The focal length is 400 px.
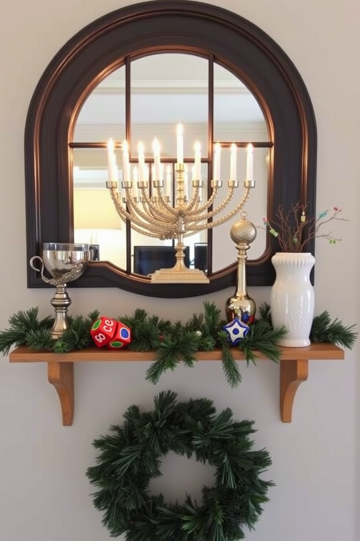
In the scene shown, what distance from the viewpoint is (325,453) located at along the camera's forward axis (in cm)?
97

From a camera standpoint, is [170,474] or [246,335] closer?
[246,335]

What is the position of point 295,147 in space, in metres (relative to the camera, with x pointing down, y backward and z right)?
(-0.28, -0.92, 0.26)

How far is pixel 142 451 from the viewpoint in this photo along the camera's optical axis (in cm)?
88

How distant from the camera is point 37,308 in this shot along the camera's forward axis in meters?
0.93

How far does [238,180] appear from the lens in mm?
952

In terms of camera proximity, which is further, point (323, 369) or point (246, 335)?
point (323, 369)

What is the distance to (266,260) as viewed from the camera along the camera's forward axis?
3.05ft

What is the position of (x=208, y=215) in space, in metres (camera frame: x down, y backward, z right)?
(-0.12, -0.89, 0.06)

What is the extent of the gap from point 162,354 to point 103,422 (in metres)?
0.32

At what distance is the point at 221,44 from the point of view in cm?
91

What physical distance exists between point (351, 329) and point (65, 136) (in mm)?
796

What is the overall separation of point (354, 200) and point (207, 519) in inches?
30.3

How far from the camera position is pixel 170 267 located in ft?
3.11

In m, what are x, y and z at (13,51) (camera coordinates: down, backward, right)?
(-0.49, -0.91, -0.38)

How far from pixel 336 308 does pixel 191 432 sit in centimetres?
44

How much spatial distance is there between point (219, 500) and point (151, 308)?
438mm

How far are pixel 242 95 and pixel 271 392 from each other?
70cm

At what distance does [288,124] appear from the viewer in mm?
918

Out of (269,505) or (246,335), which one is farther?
(269,505)

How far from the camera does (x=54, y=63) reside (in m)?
0.90
